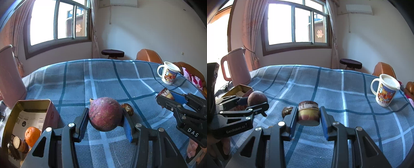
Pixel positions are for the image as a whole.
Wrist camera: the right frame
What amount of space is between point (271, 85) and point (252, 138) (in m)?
0.316

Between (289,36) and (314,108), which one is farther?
(289,36)

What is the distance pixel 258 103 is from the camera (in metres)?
0.137

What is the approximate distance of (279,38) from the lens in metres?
1.124

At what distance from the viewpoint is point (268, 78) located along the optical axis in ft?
1.235

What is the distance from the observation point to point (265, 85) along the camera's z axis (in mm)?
340

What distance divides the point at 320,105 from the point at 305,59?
1.508m

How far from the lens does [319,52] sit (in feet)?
5.898

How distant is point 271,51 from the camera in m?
1.044

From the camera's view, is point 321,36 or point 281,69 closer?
point 281,69

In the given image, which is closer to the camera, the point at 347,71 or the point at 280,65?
the point at 347,71

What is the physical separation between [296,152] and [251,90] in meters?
0.242

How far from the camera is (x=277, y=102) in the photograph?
0.240 m

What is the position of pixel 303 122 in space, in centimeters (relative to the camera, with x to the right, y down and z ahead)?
(-0.6, 4.8, 10.3)

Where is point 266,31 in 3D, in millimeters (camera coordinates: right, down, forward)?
(-623, -868, 839)

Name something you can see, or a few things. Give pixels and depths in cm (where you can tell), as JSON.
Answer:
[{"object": "pink kettle", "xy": [237, 67]}, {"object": "stool", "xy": [350, 64], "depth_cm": 166.2}, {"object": "white cartoon mug", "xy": [386, 90]}, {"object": "tin", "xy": [239, 89]}]

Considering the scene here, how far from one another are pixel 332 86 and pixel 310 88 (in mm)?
86

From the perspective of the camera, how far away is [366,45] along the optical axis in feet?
4.933
